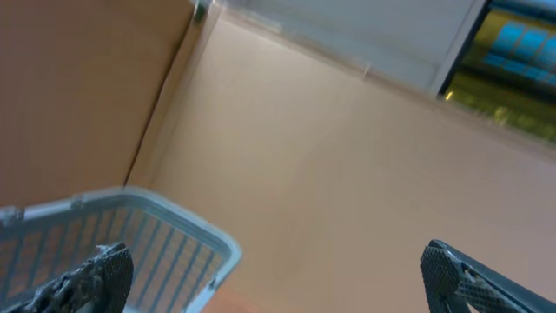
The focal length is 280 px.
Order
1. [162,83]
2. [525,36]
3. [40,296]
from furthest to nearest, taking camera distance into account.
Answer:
[525,36], [162,83], [40,296]

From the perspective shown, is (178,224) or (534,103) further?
(534,103)

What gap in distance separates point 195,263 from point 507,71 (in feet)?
9.732

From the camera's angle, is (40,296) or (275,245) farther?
(275,245)

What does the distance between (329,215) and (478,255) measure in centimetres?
39.7

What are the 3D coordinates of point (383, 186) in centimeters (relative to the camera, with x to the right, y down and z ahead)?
(29.1, 8.1, 78.1)

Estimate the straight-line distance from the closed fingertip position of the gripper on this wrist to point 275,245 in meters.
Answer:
0.795

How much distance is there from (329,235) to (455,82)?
2.383m

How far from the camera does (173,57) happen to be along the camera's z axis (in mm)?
815

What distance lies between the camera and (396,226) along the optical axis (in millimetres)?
777

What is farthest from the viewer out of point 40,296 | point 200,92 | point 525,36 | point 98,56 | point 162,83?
point 525,36

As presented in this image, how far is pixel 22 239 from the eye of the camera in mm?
406

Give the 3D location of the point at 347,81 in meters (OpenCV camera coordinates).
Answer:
(0.193, -0.214, 0.794)

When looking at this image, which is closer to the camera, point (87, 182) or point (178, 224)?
point (178, 224)

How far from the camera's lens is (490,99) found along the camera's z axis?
2.447 metres

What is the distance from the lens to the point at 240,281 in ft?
2.899

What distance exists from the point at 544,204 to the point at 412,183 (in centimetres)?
31.2

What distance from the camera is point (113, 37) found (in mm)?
616

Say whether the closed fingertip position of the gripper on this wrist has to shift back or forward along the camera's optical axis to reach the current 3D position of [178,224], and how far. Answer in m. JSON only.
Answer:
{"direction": "forward", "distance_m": 0.513}

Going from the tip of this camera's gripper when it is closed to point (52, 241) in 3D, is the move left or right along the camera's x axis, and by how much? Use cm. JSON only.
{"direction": "left", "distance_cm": 36.4}

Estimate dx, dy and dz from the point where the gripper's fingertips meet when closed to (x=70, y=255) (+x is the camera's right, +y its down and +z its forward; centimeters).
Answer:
(-37.4, 14.3, 40.8)

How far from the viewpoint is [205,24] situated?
858mm

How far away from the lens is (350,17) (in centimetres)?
249.8

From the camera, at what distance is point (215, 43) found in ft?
2.875

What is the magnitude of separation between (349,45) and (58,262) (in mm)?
2558

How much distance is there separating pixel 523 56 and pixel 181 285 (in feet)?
10.161

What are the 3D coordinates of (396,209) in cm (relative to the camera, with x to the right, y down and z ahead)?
(32.6, 14.3, 77.6)
